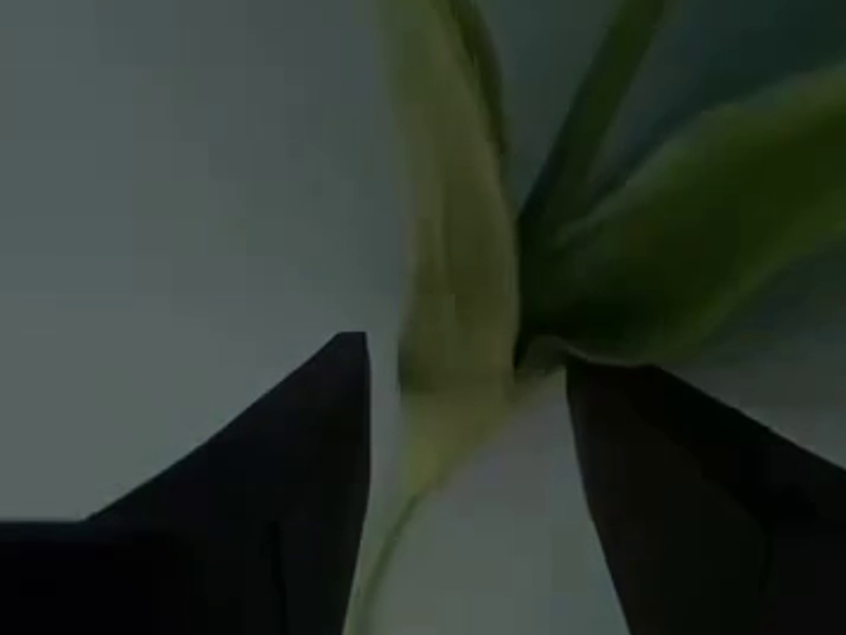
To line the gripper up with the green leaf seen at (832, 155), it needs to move 37 mm right.
